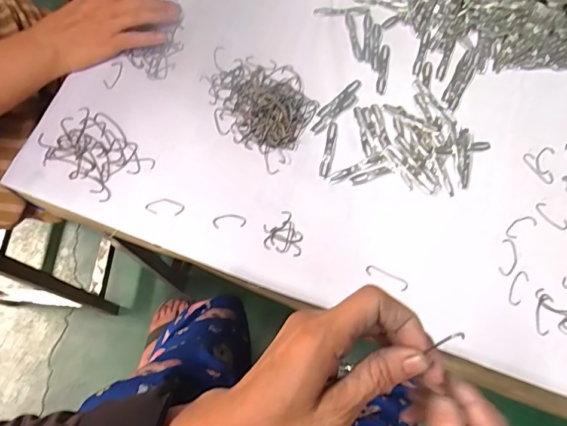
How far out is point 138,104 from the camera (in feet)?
1.589

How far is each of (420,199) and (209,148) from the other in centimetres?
23.4

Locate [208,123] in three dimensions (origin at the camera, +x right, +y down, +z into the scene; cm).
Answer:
(-8.3, -9.9, 47.8)

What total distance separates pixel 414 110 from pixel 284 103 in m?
0.148

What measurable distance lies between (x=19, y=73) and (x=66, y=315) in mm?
873

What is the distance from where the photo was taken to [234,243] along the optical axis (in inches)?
17.11

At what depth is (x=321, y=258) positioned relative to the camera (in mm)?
431

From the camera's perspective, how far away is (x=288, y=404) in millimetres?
206

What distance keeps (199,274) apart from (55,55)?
30.93 inches

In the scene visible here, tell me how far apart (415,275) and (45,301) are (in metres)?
0.983

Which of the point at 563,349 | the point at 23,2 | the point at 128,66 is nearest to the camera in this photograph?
the point at 563,349

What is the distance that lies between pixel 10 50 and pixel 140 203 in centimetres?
20.3

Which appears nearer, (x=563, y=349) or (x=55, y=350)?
(x=563, y=349)

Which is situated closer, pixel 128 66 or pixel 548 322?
pixel 548 322

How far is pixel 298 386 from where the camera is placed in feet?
0.674

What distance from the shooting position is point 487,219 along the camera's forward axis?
45.2 cm

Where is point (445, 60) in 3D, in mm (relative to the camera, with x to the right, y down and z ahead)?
(194, -183, 516)

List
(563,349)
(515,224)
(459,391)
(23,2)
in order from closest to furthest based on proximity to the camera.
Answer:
(459,391) → (563,349) → (515,224) → (23,2)

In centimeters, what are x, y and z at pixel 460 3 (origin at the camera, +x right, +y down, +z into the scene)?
(21.6, -25.6, 52.6)

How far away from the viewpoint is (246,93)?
19.24 inches

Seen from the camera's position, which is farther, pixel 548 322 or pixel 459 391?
pixel 548 322

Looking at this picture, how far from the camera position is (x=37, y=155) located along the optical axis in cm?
45.5

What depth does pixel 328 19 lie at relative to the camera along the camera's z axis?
20.84 inches
